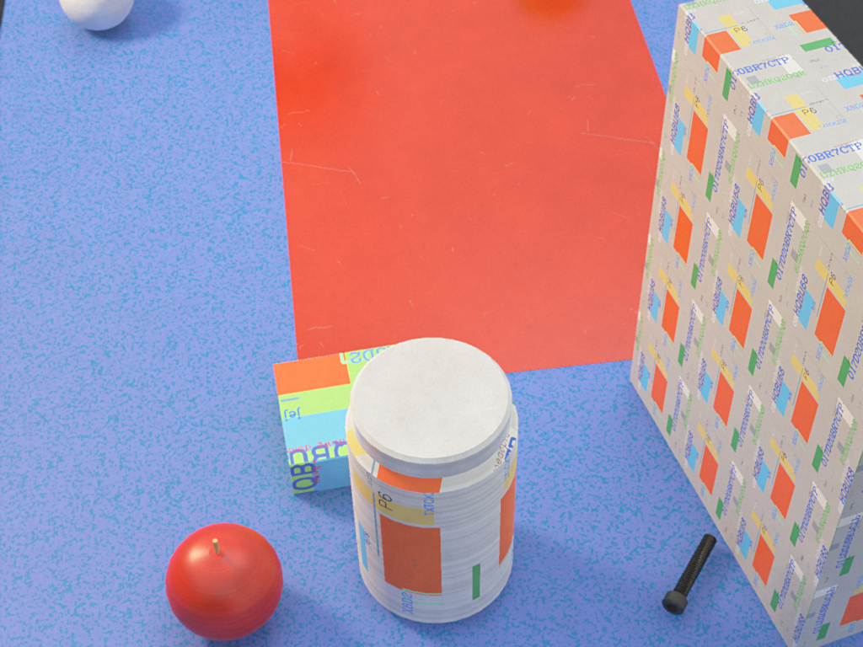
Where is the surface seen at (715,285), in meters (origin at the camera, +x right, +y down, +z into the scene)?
(0.140, -0.019, 0.710)

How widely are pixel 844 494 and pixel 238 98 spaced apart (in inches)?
22.84

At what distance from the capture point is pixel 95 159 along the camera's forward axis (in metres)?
1.01

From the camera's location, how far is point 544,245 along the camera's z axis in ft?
3.10

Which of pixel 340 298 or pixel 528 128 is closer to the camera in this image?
pixel 340 298

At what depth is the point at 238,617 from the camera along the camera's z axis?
72.2 cm

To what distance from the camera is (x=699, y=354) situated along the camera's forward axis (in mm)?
753

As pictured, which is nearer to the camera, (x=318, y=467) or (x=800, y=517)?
(x=800, y=517)

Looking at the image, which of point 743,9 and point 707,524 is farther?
point 707,524

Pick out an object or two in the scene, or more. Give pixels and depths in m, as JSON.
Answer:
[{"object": "bolt", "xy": [688, 576], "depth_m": 0.765}]

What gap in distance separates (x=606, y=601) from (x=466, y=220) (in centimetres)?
30.1

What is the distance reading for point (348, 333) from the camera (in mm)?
898

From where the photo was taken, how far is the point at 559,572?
779 mm

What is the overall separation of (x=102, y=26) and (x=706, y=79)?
0.58 m

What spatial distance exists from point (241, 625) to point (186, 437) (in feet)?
0.51

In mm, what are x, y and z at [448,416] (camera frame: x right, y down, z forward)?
(8, 43, 670)

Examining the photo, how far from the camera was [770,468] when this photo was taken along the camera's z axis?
70.7 cm

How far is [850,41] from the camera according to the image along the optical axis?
2.20 meters
